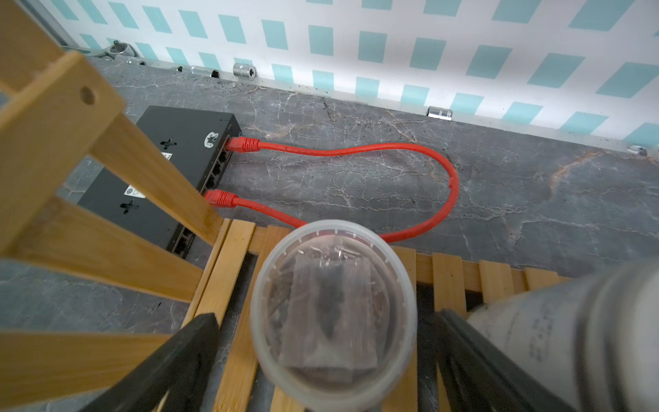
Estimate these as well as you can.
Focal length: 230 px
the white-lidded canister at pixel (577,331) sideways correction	right 7.3 cm
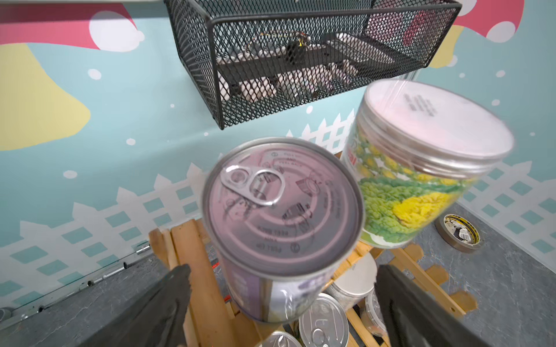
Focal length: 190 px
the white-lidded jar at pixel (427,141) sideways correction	right 7.5 cm
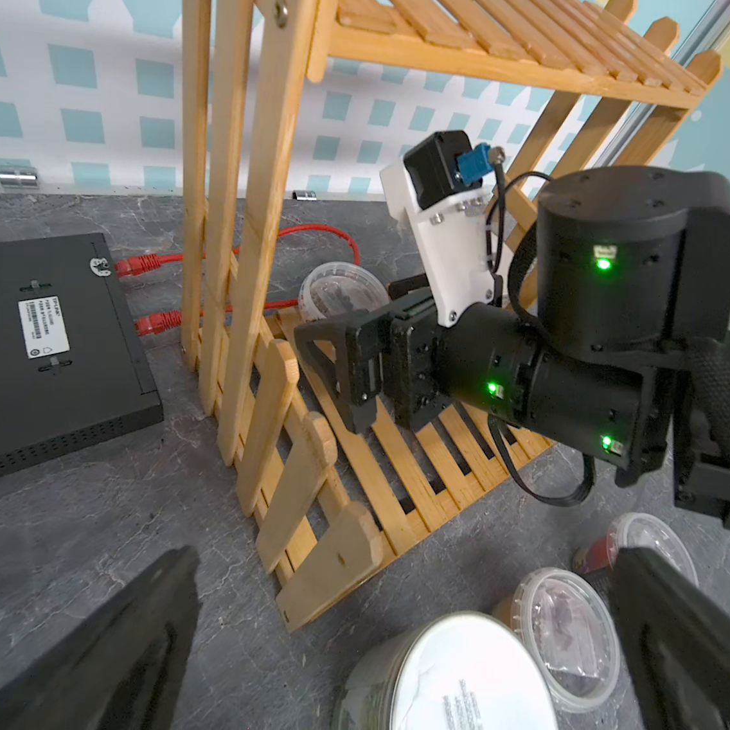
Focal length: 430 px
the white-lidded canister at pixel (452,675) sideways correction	right 2.3 cm
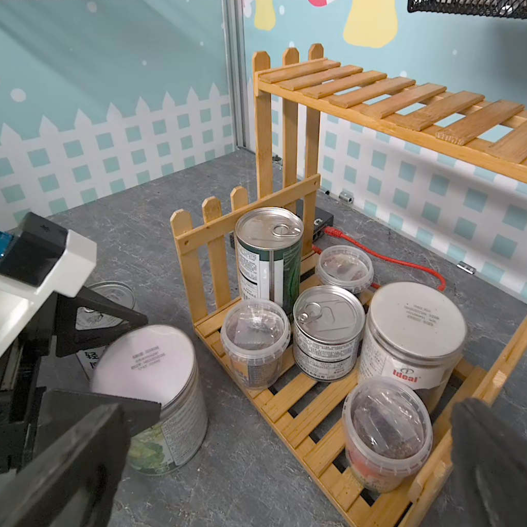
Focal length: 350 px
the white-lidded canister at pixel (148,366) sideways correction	left 12.1 cm
